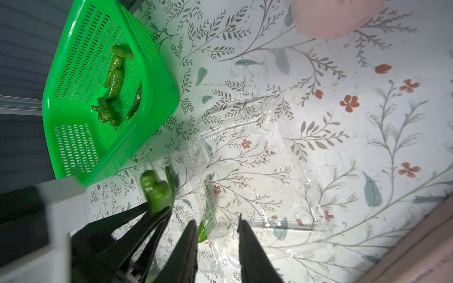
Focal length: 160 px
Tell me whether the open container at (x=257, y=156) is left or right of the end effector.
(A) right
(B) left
A
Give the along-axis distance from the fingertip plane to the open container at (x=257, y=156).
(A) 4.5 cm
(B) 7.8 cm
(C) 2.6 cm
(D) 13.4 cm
D
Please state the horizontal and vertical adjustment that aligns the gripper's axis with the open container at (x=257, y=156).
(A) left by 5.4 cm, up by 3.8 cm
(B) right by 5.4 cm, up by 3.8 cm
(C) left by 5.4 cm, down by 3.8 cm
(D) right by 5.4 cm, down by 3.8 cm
D
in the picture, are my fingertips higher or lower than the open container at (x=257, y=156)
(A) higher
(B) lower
B
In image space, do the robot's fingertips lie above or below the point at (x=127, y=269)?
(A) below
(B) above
B
